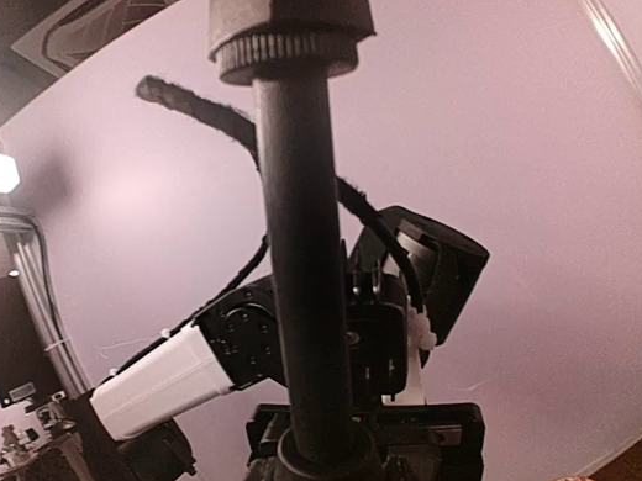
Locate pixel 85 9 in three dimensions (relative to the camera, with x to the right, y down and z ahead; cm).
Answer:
(-119.0, -117.9, 167.1)

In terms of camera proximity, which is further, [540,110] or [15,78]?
[15,78]

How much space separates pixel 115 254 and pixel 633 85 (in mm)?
862

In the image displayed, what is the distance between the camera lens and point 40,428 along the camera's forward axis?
3.172 metres

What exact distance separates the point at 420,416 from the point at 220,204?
449 mm

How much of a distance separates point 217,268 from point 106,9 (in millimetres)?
1976

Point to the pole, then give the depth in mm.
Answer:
(305, 231), 61 mm

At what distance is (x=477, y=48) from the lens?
1.797ft

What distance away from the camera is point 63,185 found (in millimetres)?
571

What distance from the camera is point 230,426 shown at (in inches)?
21.85

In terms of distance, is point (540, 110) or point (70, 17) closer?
point (540, 110)

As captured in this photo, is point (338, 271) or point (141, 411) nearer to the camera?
point (338, 271)

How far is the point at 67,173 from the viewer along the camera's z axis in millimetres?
571

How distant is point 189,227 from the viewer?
1.825ft

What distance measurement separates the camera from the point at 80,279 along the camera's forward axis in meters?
0.567

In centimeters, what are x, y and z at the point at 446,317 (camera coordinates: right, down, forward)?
(6.5, 4.0, 20.8)

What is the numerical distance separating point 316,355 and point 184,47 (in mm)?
618

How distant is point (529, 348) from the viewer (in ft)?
1.763
